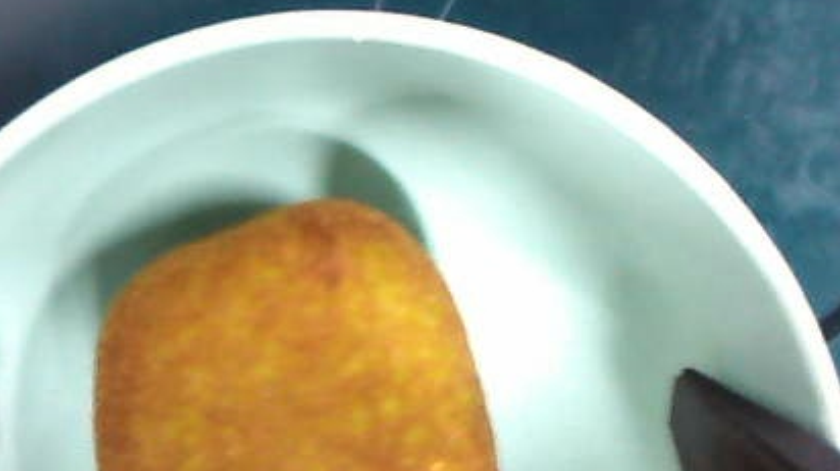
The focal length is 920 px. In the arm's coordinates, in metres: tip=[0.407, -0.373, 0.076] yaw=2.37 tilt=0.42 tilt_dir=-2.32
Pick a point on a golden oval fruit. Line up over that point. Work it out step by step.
Golden oval fruit: pixel (296, 433)
Spot straight below the gripper: (343, 400)
Offset right in the image ≈ -0.006 m
Offset up in the image ≈ -0.003 m
Image right, in the arm's axes = (cos(yaw), sin(yaw)) = (cos(2.37), sin(2.37)) = (-0.717, 0.697)
Image up, in the arm's axes = (-sin(yaw), cos(yaw)) = (-0.697, -0.717)
Move = offset right * image right + offset up * image up = -0.006 * (-0.717, 0.697) + (-0.003) * (-0.697, -0.717) = (0.006, -0.002) m
New position = tip + move = (0.407, -0.373) + (0.006, -0.002) = (0.413, -0.375) m
Length of the move = sqrt(0.006^2 + (-0.002)^2) = 0.006 m
Lined up already (within 0.02 m)? 0.006 < 0.02, so yes
